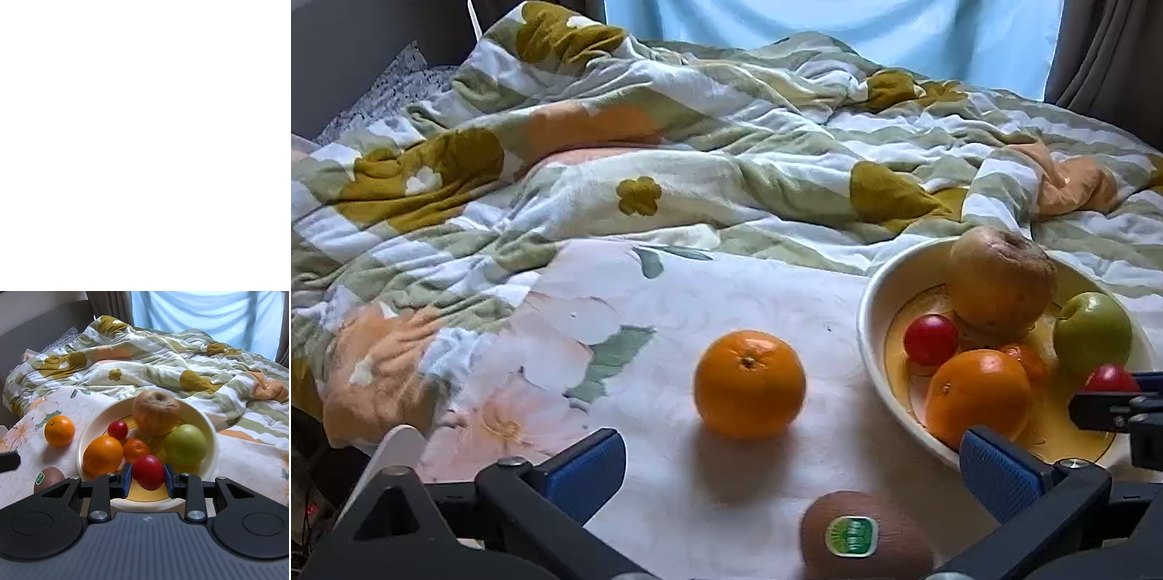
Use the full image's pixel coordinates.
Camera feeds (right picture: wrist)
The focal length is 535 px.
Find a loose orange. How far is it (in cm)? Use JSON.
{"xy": [750, 383], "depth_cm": 25.5}
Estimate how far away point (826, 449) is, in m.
0.28
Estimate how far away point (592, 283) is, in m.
0.36
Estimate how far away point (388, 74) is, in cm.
93.0
